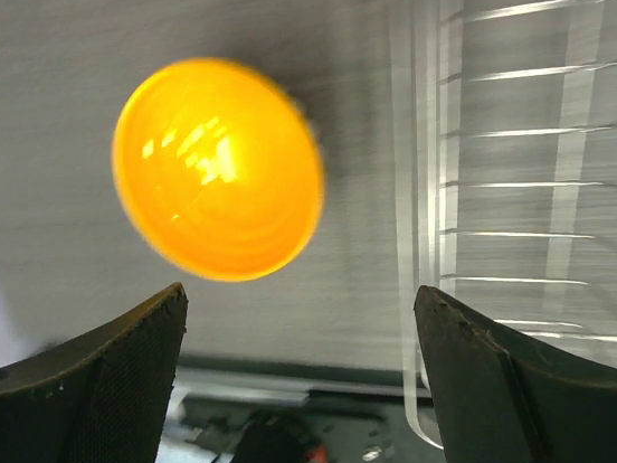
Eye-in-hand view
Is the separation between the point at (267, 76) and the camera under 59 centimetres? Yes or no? Yes.
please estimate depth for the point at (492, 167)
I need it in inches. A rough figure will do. Its depth is about 11 inches.
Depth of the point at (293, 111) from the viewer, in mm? That's 232 millimetres.
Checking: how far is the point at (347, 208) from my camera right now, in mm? About 307 millimetres from the camera.
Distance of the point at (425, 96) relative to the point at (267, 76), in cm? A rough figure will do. Estimated: 10 centimetres.
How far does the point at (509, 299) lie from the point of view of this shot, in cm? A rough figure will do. Estimated at 30 centimetres.
